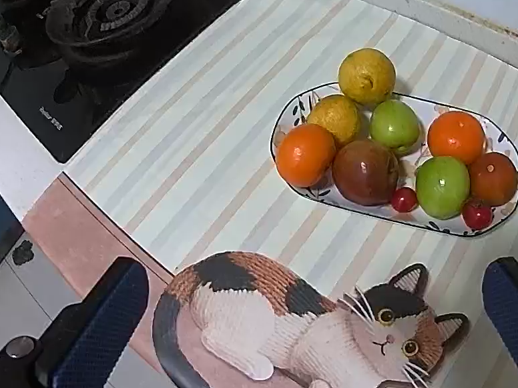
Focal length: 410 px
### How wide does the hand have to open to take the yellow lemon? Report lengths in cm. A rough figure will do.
around 6 cm

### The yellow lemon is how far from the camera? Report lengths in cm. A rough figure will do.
around 42 cm

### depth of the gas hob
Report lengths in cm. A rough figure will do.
around 57 cm

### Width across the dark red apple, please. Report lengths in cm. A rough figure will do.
around 7 cm

